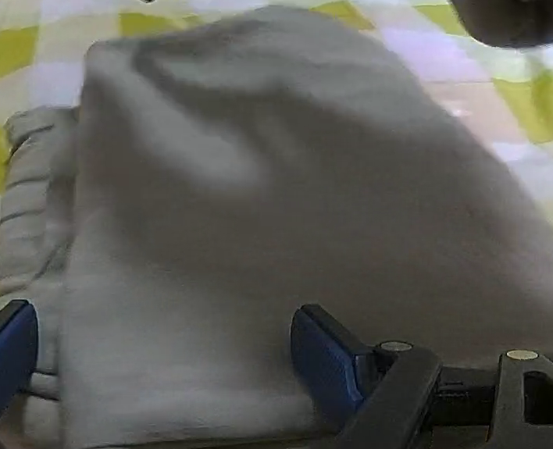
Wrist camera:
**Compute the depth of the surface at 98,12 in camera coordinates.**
Approximately 14.2 inches.

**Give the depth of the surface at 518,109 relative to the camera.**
12.3 inches or so.

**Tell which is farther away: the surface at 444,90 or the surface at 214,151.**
It's the surface at 444,90.

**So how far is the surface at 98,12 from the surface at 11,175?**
That's roughly 7.4 inches.

